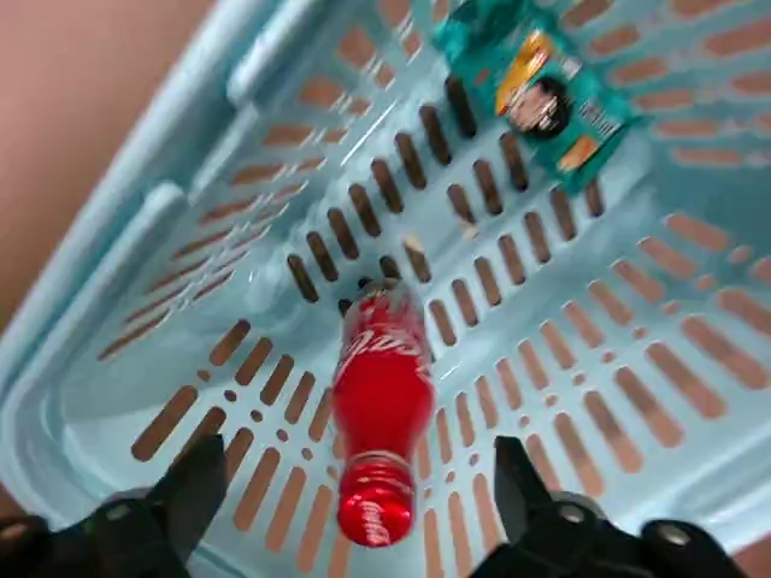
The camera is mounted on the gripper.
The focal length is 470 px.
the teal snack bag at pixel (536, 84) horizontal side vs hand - right
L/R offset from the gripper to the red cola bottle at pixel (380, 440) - right: 0.5 cm
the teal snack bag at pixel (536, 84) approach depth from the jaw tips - 11.2 cm
